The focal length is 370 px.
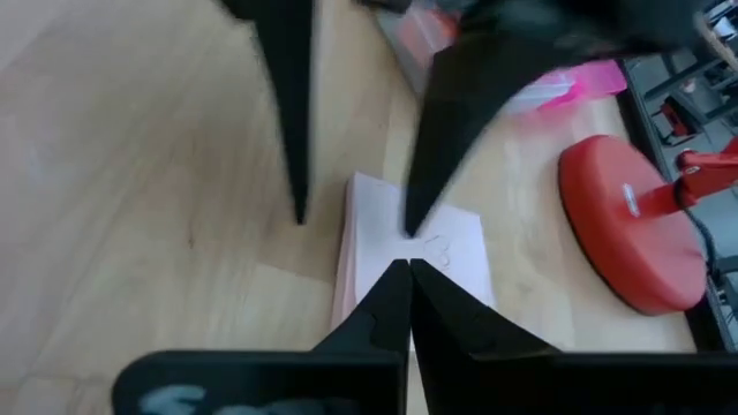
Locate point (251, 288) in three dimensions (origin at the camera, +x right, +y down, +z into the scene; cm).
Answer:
(-4.1, 2.8, 12.9)

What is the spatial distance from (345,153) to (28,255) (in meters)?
0.12

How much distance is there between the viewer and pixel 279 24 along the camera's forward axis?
99mm

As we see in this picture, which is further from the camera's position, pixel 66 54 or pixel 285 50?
pixel 66 54

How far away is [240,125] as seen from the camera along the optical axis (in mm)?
153

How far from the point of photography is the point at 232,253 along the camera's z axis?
5.15 inches

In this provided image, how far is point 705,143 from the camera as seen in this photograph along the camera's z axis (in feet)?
10.93

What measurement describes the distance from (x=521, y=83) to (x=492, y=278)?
113 millimetres

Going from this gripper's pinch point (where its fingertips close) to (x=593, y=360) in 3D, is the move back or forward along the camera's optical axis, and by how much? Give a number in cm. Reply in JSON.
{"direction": "back", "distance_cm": 7.5}

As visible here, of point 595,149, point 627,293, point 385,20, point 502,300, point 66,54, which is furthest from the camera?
point 595,149

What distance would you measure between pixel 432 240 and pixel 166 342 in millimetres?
111

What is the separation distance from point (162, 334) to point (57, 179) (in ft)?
0.19

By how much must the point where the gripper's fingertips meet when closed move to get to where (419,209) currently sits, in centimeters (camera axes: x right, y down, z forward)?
(0.7, -1.9, 2.6)

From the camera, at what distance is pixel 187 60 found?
0.15 meters

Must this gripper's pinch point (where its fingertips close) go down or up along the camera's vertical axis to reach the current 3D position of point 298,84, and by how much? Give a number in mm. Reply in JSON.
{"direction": "up", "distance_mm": 56}

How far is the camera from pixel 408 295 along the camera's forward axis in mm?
80

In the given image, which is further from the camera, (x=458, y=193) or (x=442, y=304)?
(x=458, y=193)

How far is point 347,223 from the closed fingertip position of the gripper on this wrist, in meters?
0.06

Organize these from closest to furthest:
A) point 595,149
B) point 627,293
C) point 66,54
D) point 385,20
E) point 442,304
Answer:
point 442,304, point 66,54, point 385,20, point 627,293, point 595,149

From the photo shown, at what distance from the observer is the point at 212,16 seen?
6.61 inches

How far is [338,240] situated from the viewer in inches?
6.14

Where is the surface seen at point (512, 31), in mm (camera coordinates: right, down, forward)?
(41, -51, 107)

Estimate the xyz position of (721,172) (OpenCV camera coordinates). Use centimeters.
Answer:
(24.1, -2.6, 25.4)

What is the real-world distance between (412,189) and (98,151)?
10.6 cm

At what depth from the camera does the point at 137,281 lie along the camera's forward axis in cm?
11.2

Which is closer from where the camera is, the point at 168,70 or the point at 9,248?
the point at 9,248

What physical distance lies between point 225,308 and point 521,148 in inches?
9.02
